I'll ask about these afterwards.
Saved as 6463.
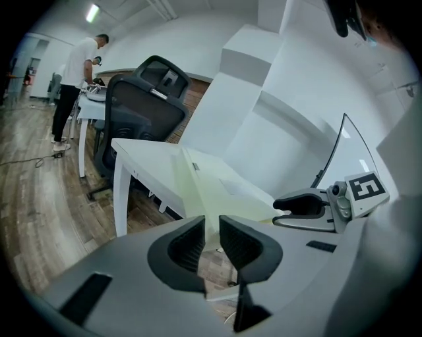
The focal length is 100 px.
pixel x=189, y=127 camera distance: 81.0 cm
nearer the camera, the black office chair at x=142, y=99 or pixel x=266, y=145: the black office chair at x=142, y=99
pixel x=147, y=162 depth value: 24.1 cm
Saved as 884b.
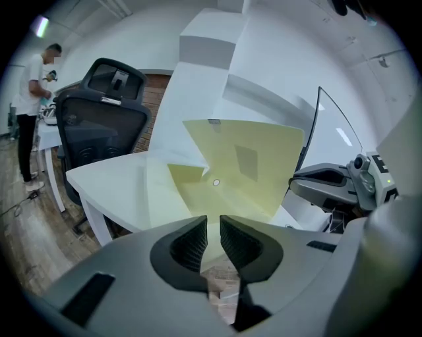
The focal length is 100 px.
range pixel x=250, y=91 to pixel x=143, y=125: 88.6 cm
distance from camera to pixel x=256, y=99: 74.7 cm
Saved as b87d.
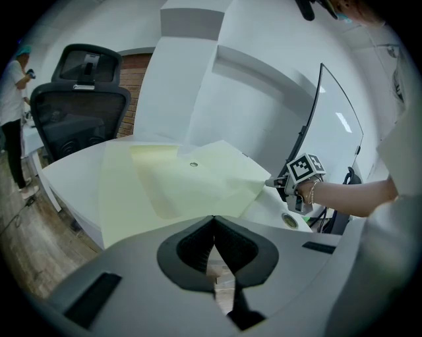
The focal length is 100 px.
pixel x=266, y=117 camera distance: 72.3 cm
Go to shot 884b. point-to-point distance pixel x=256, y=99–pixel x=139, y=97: 90.1 cm
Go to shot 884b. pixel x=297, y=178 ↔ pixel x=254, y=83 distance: 82.8 cm
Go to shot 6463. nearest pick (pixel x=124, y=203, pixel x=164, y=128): pixel x=124, y=203
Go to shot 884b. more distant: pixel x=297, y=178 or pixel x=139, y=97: pixel x=139, y=97
